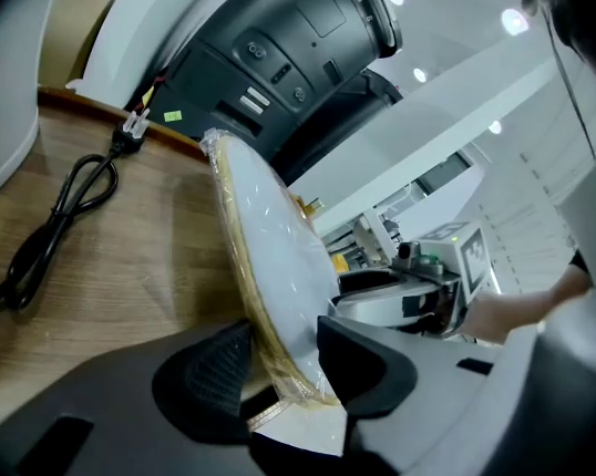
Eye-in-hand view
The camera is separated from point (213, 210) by 0.17 m.
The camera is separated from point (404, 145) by 0.51 m.
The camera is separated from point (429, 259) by 0.15 m.
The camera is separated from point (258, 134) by 0.61 m.
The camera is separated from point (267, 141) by 0.67 m.
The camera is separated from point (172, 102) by 0.37 m.
